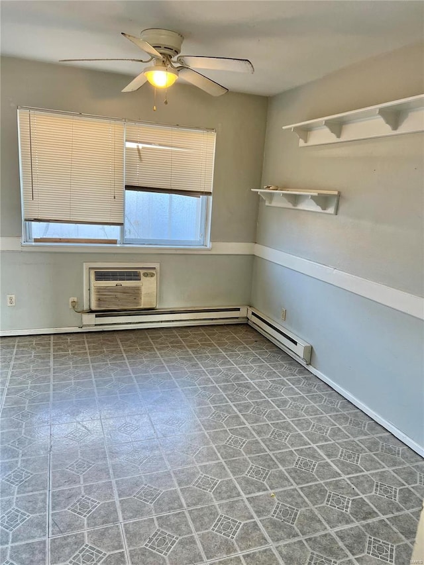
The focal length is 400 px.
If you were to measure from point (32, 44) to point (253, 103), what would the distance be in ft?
6.97

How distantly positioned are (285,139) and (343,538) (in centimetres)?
328

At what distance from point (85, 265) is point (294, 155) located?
7.36 feet

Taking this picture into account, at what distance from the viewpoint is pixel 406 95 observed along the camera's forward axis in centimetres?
245

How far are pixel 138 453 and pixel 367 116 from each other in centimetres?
259

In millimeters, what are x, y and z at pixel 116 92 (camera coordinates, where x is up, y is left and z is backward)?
(1754, 877, -3662)

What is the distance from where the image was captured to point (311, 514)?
1.89 metres

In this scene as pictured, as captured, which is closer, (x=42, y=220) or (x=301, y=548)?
(x=301, y=548)

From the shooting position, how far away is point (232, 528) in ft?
5.87

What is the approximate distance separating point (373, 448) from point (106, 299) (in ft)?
8.84

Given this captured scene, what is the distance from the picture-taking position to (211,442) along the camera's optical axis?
2379 millimetres

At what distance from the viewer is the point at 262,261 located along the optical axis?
435 cm

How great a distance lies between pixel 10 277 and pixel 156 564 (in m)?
2.88

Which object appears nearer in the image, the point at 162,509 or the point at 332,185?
the point at 162,509

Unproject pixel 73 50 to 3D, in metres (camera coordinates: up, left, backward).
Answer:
(1.75, 1.04, -3.00)

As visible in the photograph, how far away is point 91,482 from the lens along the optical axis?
6.57ft

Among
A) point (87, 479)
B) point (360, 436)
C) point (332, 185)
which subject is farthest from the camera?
point (332, 185)

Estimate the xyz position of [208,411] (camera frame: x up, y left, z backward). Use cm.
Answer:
(-88, 2, -270)

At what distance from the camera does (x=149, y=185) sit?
396cm

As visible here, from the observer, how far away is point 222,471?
214cm

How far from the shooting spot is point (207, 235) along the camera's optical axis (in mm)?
4328

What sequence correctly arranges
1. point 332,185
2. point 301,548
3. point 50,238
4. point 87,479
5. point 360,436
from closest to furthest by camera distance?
1. point 301,548
2. point 87,479
3. point 360,436
4. point 332,185
5. point 50,238
